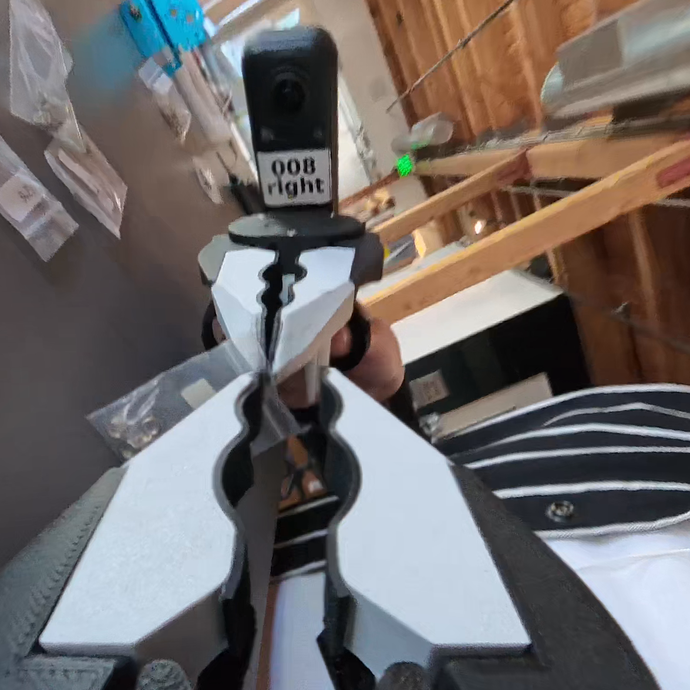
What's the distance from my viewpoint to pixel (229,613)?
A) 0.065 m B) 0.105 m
A) 0.065 m
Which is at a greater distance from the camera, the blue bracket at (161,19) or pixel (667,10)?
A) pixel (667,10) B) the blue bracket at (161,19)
A) pixel (667,10)
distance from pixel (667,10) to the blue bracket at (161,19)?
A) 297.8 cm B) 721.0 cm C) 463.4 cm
A) 297.8 cm
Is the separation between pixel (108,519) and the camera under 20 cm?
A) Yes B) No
A) Yes
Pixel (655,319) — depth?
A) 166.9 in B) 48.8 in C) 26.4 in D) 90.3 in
A) 166.9 in
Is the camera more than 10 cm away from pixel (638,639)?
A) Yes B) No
A) Yes
